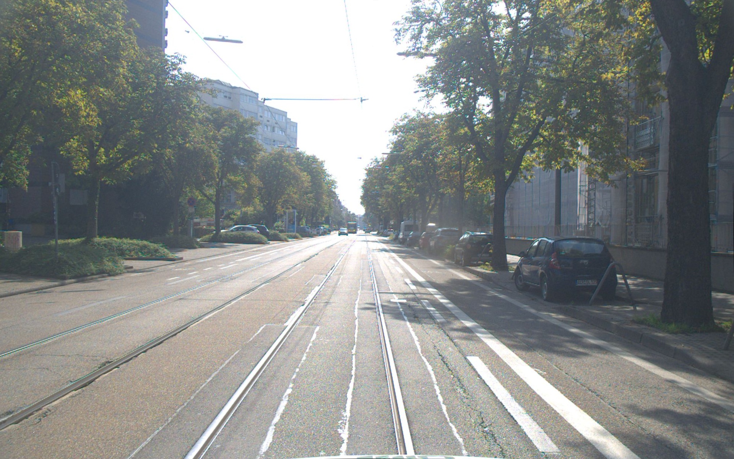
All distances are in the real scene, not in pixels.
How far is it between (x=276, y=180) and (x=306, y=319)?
65660mm

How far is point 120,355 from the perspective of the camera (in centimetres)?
740

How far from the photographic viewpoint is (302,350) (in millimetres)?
7770

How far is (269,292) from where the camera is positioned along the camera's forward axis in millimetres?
14682

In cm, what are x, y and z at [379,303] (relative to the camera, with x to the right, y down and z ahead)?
(13, 161, 1352)

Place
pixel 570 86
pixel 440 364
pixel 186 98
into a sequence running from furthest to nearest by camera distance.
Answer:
pixel 186 98
pixel 570 86
pixel 440 364

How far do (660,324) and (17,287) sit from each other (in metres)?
14.6

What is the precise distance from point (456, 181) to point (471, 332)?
82.5 feet

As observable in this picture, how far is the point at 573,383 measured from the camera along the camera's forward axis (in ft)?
21.3

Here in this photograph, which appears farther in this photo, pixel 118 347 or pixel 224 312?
pixel 224 312

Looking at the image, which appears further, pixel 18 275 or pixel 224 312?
pixel 18 275

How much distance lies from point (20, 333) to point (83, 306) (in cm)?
316

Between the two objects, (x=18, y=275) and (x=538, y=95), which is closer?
(x=18, y=275)

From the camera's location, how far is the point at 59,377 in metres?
6.22

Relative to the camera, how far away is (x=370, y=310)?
11.8 meters

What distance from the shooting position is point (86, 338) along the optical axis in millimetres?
8388

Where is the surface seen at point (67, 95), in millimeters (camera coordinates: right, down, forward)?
(-10575, -4303, 21386)

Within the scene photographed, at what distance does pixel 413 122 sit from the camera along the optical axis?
5207 cm

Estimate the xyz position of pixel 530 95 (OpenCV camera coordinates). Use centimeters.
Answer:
(538, -426, 2113)

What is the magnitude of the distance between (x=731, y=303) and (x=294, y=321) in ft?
31.1

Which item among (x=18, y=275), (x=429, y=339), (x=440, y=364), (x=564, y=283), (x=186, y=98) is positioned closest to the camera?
(x=440, y=364)

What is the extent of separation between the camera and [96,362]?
6.92 meters

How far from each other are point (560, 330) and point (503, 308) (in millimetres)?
2901
